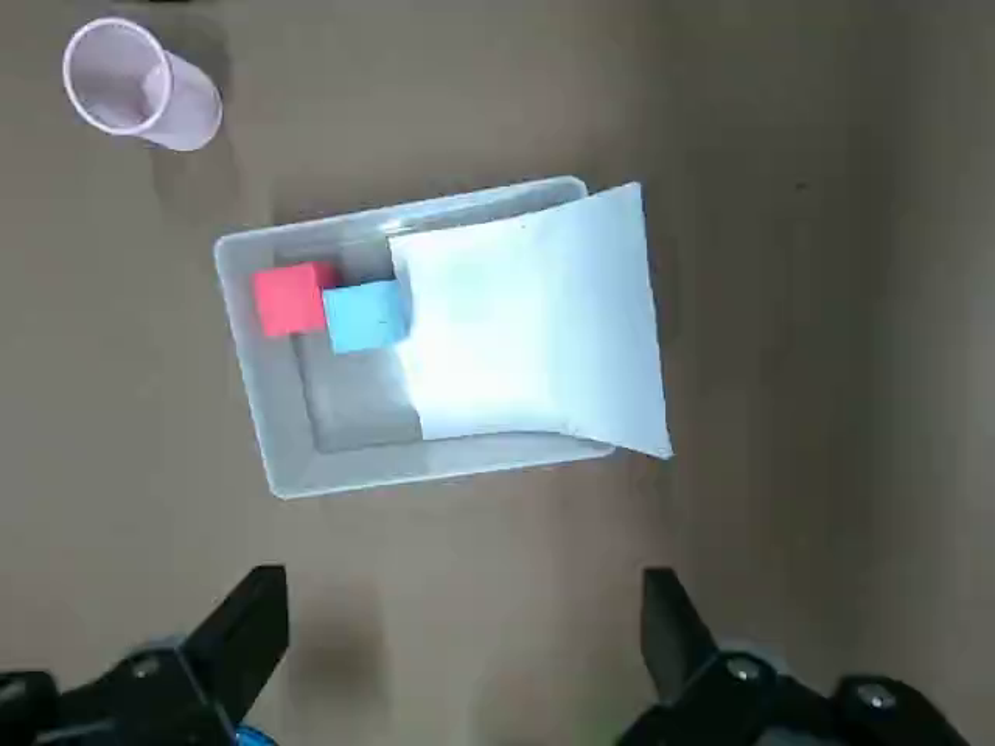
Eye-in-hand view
In the real world, how wide is the red block at (288, 291)? No need to be exact.

The real width of the red block at (288, 291) is roughly 62 mm.

is the blue block at (364, 314) over 33 mm wide
(Y/N)

Y

How much distance separates the camera from the red block at (288, 291)? No need to be exact.

The distance between the lens and the red block at (288, 291) is 559 mm.

Distance of the paper at (534, 338) relative to the red block at (288, 291)? No need to be exact.

distance from the red block at (288, 291) to the paper at (534, 338) is roughly 241 mm

